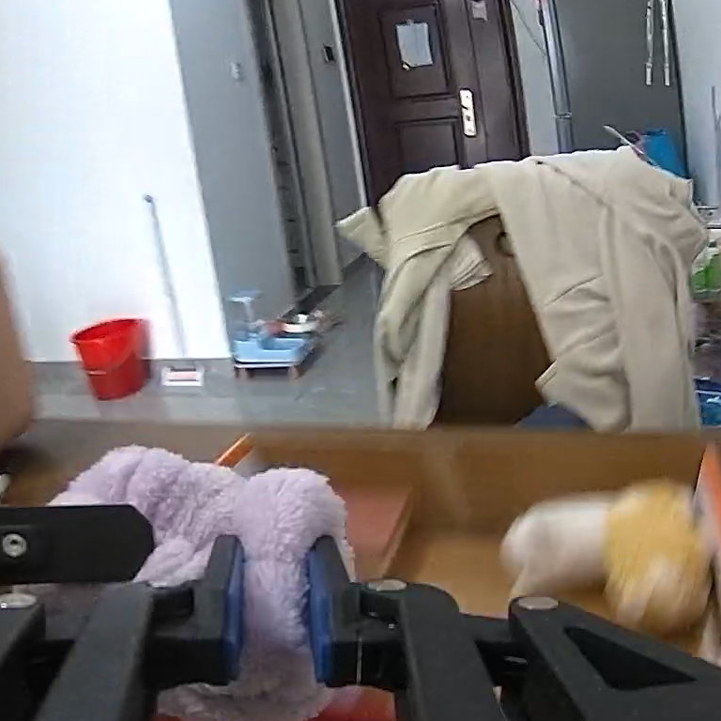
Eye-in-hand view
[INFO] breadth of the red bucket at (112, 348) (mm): 288
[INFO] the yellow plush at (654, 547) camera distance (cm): 33
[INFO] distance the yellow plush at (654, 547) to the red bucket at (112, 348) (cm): 283
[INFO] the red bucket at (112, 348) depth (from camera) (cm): 299
